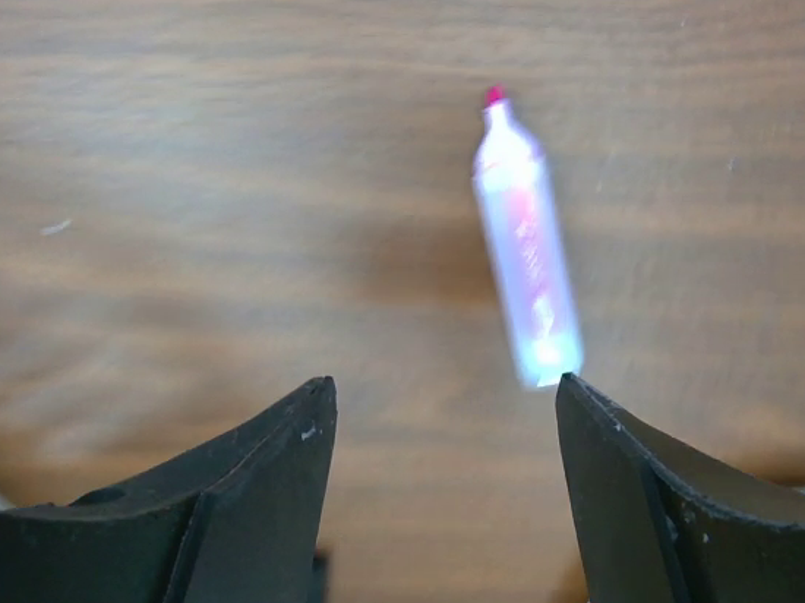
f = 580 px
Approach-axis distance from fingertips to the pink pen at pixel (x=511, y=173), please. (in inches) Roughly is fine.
3 inches.

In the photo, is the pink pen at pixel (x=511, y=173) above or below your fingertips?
Above.

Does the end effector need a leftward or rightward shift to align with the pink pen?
Right.

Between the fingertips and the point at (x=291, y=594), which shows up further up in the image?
The fingertips.

